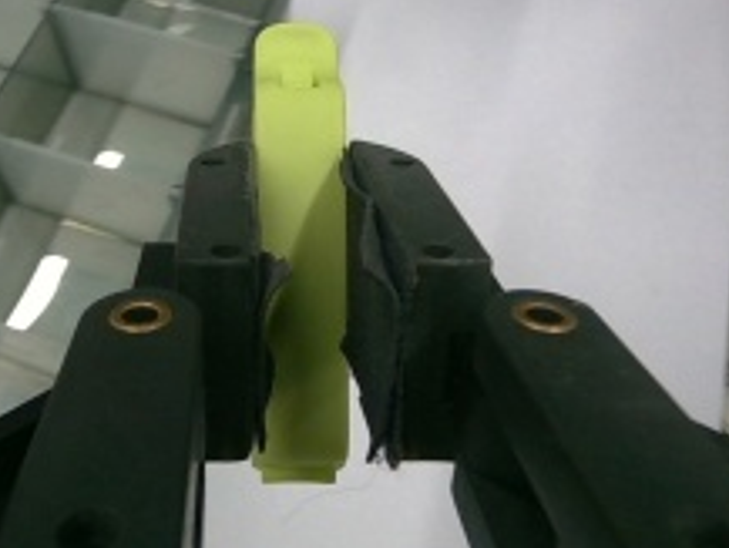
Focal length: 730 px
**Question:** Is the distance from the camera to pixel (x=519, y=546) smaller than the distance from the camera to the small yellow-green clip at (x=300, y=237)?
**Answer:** Yes.

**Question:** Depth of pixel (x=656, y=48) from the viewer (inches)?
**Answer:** Approx. 10.9 inches.

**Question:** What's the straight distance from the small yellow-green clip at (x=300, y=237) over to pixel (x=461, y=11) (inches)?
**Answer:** Approx. 8.1 inches.

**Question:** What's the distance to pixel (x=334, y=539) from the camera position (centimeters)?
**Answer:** Approx. 19.5 centimeters.

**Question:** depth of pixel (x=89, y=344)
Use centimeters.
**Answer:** Approx. 6.7 centimeters.

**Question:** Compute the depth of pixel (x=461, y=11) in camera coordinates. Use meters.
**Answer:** Approx. 0.274 meters.

